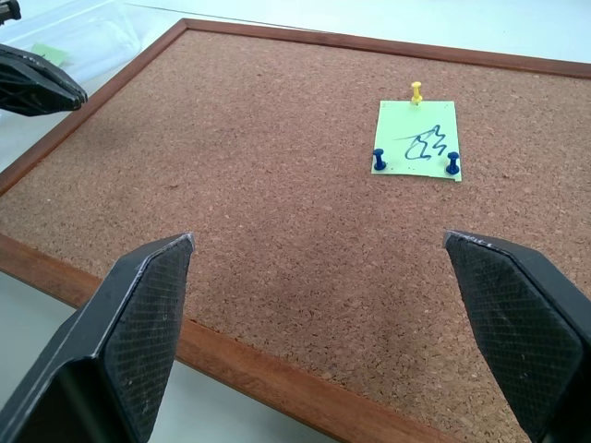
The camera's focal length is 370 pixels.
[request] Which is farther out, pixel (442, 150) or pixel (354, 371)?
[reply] pixel (442, 150)
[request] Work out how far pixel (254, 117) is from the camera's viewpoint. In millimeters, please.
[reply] 275
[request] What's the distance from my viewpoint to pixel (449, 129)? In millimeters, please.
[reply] 246
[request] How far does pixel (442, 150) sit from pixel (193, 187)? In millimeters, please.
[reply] 164
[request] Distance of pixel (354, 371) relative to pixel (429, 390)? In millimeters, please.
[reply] 32
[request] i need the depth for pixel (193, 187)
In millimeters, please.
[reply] 242
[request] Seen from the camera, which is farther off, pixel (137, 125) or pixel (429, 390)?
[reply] pixel (137, 125)
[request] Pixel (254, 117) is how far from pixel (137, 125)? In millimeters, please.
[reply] 94
